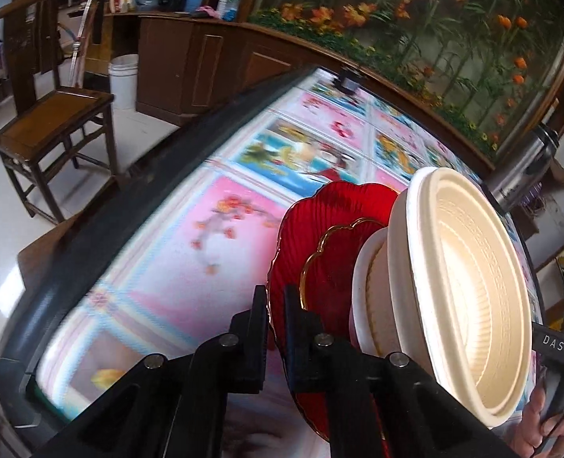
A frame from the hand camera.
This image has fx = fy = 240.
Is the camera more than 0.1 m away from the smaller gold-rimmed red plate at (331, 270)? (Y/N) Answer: Y
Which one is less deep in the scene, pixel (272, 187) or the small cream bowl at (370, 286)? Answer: the small cream bowl at (370, 286)
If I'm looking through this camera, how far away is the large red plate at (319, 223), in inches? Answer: approximately 6 in
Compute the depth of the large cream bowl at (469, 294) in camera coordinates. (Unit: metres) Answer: approximately 0.14 m
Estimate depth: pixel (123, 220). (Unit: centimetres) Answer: approximately 14 cm
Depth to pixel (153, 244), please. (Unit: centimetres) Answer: approximately 14 cm
